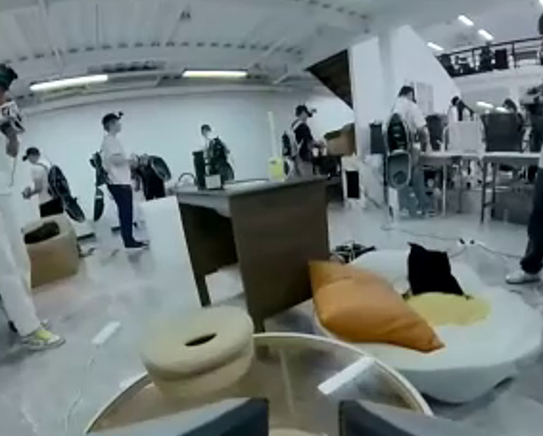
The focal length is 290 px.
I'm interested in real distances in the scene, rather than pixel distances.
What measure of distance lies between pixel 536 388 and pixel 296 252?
109.4 centimetres

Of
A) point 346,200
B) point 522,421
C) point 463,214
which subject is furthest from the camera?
point 346,200

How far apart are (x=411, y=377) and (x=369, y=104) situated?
181.06 inches

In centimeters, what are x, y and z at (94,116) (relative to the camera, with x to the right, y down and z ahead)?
(-321.5, -189.4, 488.8)

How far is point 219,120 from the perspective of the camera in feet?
18.924

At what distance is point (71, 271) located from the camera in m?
2.993

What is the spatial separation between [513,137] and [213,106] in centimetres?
509.4

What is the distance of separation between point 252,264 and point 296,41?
4.746 meters

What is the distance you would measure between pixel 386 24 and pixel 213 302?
4.156 m

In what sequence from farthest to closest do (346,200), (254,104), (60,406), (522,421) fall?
(254,104) → (346,200) → (60,406) → (522,421)

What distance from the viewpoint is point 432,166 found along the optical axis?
10.907 feet

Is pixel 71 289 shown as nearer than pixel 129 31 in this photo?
Yes

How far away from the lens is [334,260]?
6.443ft

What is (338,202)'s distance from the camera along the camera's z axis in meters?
4.980

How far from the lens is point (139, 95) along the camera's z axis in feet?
16.623

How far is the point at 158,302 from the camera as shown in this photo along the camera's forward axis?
1.961 meters

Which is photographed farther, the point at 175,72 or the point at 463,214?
the point at 175,72

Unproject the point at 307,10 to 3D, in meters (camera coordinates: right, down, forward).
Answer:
(0.411, -2.724, 3.418)

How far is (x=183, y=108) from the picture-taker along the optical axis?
5471mm

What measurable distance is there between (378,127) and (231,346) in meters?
4.487

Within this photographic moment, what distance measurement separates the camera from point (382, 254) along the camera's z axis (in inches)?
53.82

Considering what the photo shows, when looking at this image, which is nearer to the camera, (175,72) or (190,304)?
(190,304)

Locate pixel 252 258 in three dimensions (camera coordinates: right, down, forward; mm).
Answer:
(-76, 154, 1110)
